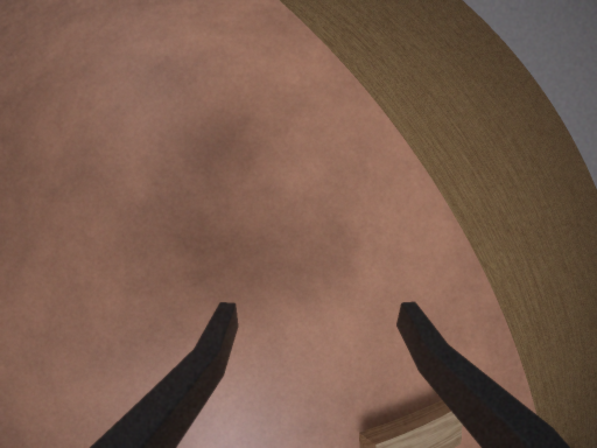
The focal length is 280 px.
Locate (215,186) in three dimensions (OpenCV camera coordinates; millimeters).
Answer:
(-55, -25, 179)

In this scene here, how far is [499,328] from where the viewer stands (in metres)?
0.212

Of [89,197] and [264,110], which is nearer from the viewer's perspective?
[89,197]

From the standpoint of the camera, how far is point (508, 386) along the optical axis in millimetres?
196

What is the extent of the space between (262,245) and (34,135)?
0.214 meters

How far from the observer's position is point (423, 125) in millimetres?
1247

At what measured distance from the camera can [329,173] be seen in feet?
0.676

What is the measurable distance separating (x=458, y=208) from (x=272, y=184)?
121.8 cm

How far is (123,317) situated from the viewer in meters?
0.138

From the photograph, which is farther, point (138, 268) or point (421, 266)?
point (421, 266)

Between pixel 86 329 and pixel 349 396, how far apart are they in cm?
17.4

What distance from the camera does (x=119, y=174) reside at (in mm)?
162

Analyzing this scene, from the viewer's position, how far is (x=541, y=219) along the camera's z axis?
4.586ft

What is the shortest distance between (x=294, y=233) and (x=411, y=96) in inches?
56.75

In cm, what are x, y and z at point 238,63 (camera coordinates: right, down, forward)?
(-5.4, -14.4, 21.8)

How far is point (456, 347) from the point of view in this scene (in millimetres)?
192

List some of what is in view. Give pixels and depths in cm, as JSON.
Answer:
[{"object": "block", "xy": [416, 431], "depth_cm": 13.9}]
